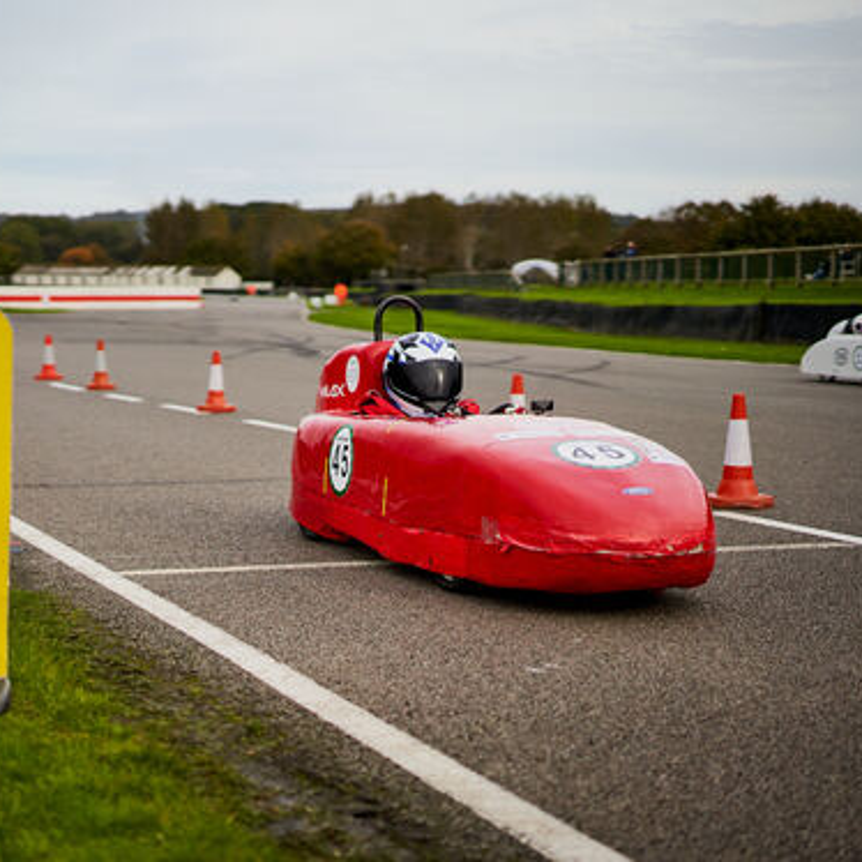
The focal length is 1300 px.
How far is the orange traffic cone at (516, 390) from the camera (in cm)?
1087.1
